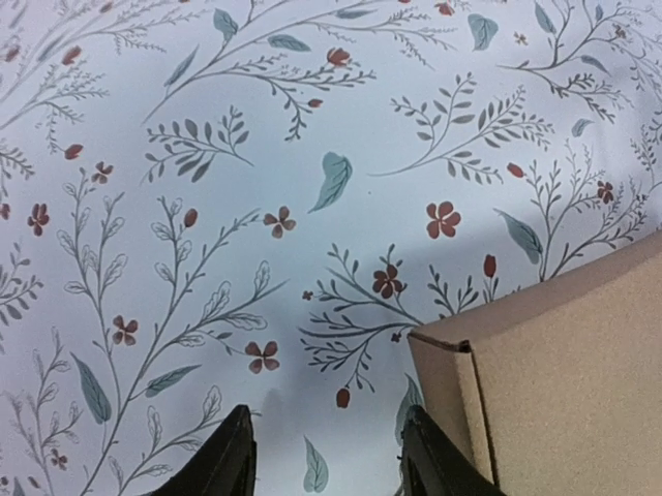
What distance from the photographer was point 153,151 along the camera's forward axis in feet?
0.481

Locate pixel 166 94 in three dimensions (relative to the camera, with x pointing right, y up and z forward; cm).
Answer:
(-8.0, 7.3, 15.2)

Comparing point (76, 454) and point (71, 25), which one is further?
point (71, 25)

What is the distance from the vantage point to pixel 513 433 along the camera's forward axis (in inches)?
3.18

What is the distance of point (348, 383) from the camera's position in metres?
0.132

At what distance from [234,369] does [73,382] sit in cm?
8.3

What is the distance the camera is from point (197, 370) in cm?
13.1

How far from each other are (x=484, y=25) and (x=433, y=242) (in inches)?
5.46

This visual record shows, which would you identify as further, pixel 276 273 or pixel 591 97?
pixel 591 97

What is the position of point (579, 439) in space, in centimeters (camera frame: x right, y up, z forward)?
(8.0, -6.3, 8.0)

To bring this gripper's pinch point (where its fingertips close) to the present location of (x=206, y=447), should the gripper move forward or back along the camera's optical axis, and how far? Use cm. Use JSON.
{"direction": "back", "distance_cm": 2.4}

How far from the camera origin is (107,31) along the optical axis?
0.160m

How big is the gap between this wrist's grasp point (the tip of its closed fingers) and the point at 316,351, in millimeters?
43

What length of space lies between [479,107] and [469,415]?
5.51 inches

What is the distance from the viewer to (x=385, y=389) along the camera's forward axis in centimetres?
13.2

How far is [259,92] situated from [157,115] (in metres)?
0.051

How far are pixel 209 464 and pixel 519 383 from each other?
8.2 centimetres

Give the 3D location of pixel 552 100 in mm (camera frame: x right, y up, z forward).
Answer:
(126, 79, 159)

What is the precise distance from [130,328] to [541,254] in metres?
0.187

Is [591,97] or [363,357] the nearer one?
[363,357]

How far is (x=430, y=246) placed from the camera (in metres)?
0.143

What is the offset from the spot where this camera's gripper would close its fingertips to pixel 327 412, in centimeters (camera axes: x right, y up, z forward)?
(-0.1, -1.5, 3.7)

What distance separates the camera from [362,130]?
151mm

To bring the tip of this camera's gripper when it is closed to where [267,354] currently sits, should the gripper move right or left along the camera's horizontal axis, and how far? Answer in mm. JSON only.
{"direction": "left", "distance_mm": 24}

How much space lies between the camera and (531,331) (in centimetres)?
8.6
